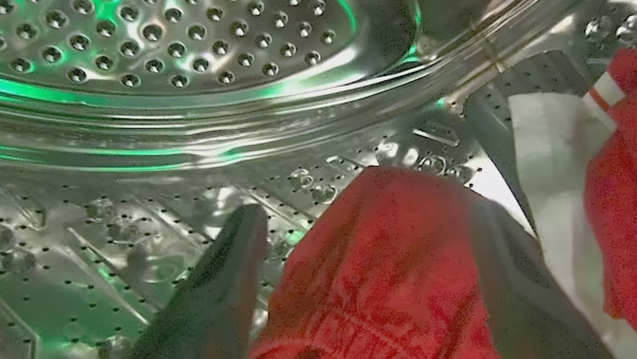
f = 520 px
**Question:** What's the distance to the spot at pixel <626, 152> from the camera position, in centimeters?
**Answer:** 18.8 centimeters.

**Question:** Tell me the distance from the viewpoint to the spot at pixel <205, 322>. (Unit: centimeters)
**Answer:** The depth is 8.0 centimeters.

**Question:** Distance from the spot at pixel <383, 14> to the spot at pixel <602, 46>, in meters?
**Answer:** I get 0.132 meters.

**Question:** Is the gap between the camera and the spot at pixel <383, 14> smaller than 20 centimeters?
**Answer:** Nope.

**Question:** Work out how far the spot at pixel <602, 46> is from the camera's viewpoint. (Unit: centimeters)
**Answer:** I'd estimate 28.6 centimeters.

